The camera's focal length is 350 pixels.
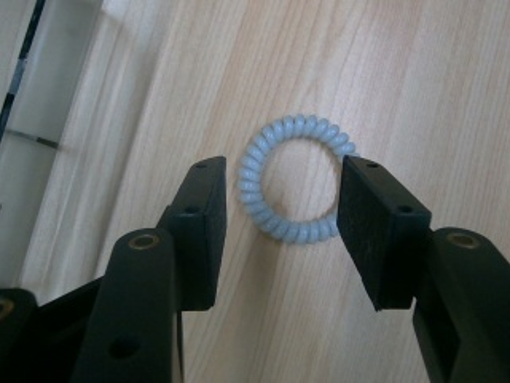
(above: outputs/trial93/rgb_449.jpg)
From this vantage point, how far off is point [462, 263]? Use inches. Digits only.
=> 2.6
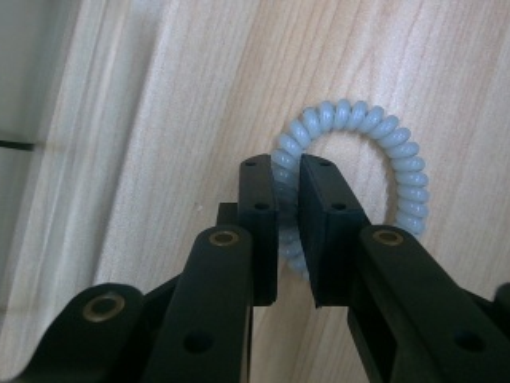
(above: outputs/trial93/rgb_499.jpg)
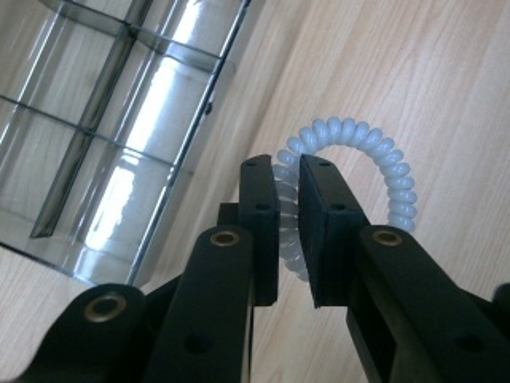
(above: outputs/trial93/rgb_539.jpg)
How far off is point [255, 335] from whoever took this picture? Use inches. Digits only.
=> 7.5
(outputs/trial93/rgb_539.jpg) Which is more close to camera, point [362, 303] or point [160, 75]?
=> point [362, 303]
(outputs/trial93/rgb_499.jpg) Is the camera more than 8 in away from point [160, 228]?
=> No
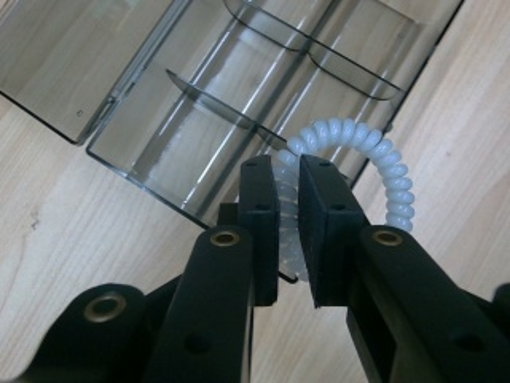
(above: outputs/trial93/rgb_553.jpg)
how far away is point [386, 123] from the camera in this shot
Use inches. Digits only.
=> 8.4
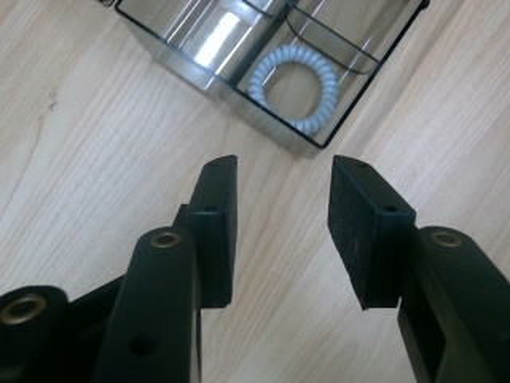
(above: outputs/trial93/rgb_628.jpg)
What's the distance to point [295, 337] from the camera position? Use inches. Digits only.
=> 7.8
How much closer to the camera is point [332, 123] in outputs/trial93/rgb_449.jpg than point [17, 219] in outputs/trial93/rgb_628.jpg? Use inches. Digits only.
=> 2.2
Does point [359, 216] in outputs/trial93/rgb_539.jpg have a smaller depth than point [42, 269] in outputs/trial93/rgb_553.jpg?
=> Yes
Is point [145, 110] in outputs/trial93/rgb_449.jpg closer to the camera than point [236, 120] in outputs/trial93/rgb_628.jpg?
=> Yes
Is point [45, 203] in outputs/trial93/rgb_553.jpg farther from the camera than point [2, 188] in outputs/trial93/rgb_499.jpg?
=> Yes
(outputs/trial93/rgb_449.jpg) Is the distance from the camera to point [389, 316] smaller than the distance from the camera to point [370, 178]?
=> No
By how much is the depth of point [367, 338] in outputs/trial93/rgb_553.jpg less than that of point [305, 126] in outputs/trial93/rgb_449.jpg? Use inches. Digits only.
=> 2.8
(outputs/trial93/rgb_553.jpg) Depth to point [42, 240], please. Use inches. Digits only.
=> 8.5
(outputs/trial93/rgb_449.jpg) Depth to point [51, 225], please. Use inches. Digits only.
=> 5.4
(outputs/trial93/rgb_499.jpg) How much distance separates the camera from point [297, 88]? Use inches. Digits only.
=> 4.3
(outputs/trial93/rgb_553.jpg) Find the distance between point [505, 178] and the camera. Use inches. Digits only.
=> 8.3
